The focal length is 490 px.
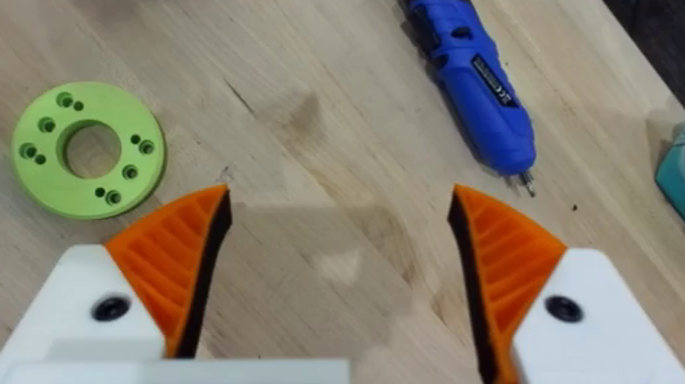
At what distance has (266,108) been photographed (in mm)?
346

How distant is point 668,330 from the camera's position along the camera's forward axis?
44.5 centimetres

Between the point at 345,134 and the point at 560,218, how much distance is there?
19.8 centimetres

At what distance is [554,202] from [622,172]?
0.075 meters

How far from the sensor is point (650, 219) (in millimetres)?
442

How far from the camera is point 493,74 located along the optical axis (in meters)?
0.348

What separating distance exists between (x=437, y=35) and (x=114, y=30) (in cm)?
22.2

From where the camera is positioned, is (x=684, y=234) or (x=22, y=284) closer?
(x=22, y=284)

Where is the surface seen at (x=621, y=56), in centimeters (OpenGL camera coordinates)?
(24.7, 12.1, -43.8)

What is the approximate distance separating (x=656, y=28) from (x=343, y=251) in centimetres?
150.9

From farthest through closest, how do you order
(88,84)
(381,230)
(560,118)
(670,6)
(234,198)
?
(670,6), (560,118), (381,230), (234,198), (88,84)

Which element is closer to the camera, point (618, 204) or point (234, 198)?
point (234, 198)

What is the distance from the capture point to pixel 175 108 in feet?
1.077

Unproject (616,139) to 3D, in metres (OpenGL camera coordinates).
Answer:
(0.238, 0.046, -0.433)

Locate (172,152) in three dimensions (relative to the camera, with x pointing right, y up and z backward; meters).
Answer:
(-0.115, 0.027, -0.327)

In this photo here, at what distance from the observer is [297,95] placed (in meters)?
0.353

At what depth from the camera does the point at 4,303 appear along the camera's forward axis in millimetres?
298

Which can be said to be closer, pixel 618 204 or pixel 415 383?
pixel 415 383

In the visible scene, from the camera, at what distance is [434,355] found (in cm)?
38.0

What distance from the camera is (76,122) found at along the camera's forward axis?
0.296 metres

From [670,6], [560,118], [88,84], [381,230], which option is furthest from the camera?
[670,6]

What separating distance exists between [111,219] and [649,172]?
1.455 ft

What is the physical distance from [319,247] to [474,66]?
0.558 ft
